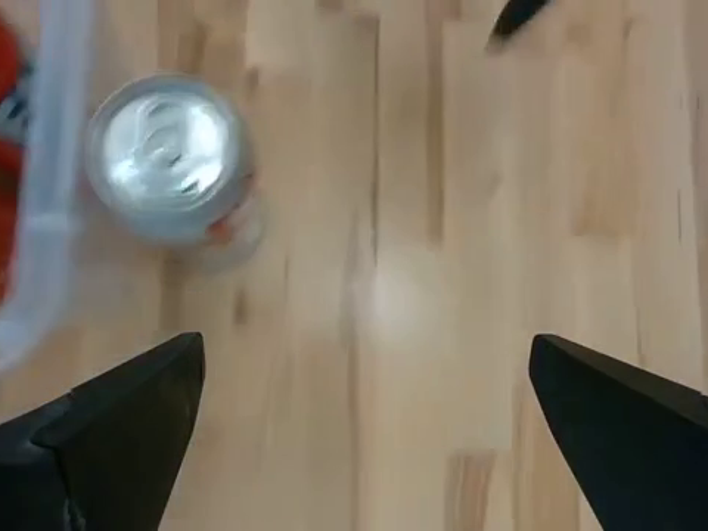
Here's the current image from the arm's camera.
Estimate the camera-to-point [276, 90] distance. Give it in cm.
29.9 cm

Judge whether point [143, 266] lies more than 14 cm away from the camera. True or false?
true

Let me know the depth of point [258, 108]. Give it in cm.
29.6 cm

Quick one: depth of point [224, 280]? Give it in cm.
28.1 cm

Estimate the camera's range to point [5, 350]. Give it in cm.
25.8 cm

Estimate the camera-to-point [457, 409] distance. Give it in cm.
29.4 cm

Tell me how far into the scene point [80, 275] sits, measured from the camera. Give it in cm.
26.8 cm

